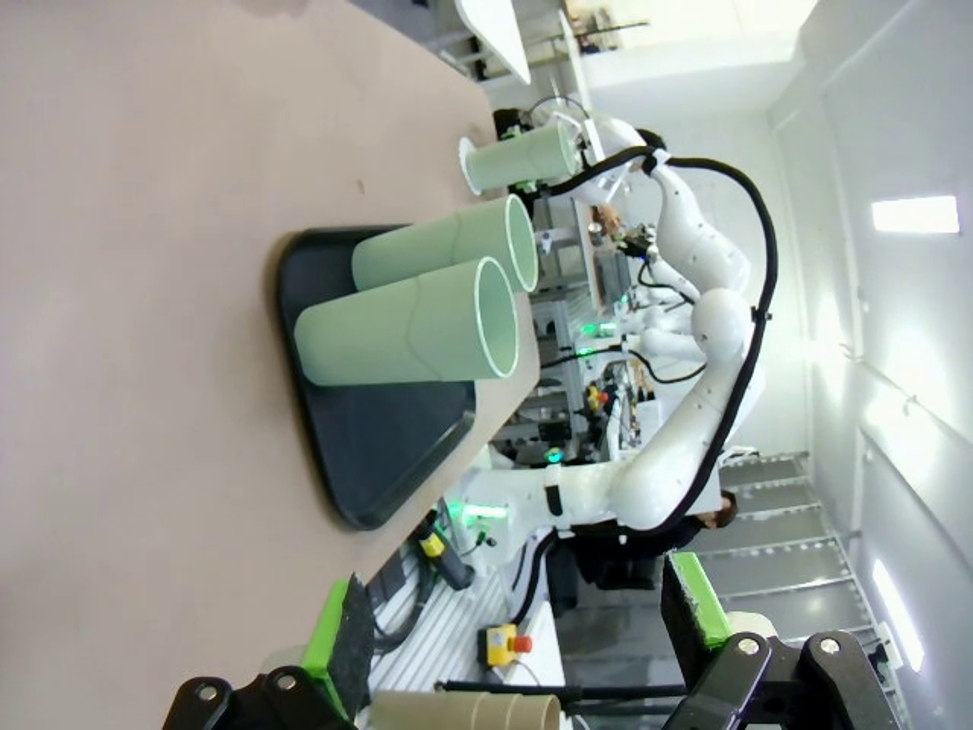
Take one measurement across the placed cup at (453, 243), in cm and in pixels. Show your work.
Real span ≈ 16.5 cm
Endpoints: (359, 243), (534, 243)
Apparent span = 534 - 359 = 175 px
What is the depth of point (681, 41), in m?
3.437
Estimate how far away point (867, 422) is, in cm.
341.9
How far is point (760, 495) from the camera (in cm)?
467.5
